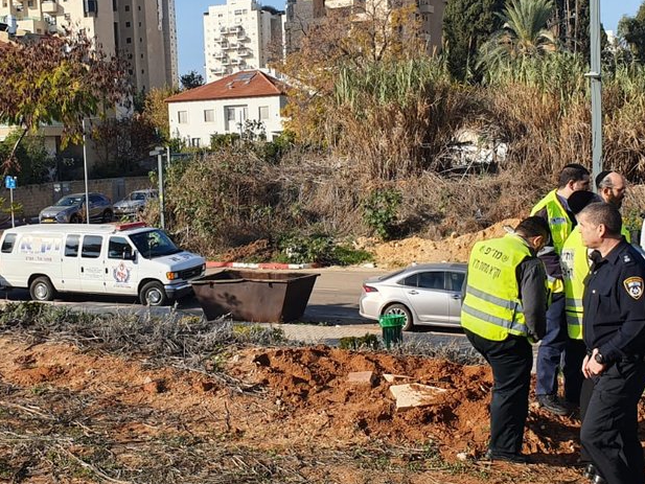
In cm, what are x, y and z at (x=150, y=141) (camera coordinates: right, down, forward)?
(-1118, -650, 5907)

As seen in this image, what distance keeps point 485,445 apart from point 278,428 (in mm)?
1771

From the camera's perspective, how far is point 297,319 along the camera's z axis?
17281mm

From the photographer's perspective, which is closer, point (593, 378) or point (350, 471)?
point (593, 378)

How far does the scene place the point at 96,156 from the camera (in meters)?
56.5

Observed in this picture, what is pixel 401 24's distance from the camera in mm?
47248

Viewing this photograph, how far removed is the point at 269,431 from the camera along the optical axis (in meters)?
7.89

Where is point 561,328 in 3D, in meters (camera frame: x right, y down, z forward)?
(1.96, 0.71, 7.69)

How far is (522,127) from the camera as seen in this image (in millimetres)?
30687

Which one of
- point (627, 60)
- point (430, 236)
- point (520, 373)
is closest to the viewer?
point (520, 373)

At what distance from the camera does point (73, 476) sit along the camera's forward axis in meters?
6.53

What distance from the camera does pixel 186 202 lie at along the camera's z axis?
3049cm

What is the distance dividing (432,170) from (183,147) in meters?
26.0

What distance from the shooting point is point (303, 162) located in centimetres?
3160

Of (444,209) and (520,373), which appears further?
(444,209)

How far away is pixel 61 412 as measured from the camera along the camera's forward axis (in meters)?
8.32

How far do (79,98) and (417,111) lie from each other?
53.3ft

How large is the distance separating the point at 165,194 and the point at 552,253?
24.8 m

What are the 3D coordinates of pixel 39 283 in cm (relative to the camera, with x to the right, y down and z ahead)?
(-662, 98, 2124)

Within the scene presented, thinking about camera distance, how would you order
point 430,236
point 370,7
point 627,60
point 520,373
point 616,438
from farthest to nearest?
point 370,7
point 627,60
point 430,236
point 520,373
point 616,438

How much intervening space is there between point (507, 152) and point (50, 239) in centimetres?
1599

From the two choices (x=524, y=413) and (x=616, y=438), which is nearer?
(x=616, y=438)

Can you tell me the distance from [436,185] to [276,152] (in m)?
6.51
